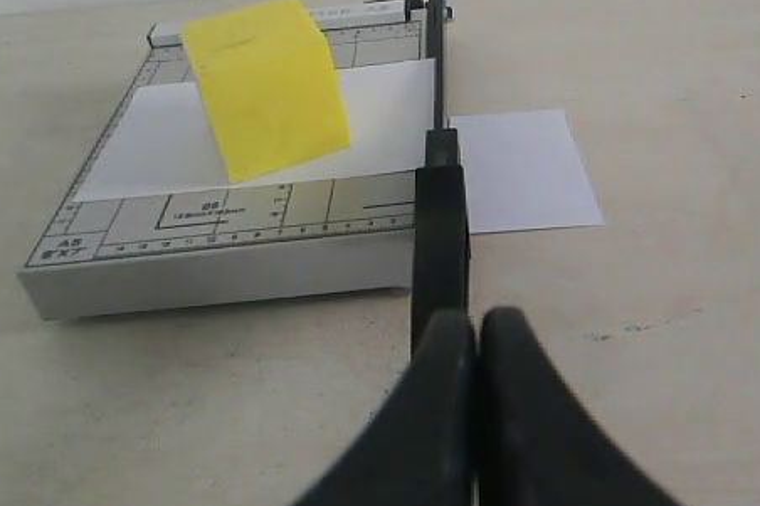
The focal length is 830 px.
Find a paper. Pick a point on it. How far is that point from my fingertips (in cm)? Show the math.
Where the fingertips would meet: pixel (477, 367), depth ≈ 12.0 cm
Paper: pixel (261, 63), depth ≈ 37.6 cm
Ahead = object depth - fingertip depth = 37.6 - 12.0 = 25.6 cm
Right of the fingertips ≈ -9.9 cm
Down from the fingertips ≈ -7.0 cm
Distance = sqrt(ahead^2 + right^2 + down^2) = sqrt(25.6^2 + (-9.9)^2 + (-7.0)^2) = 28.3 cm
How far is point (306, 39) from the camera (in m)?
0.386
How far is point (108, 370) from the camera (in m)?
0.361
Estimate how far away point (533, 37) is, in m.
0.573
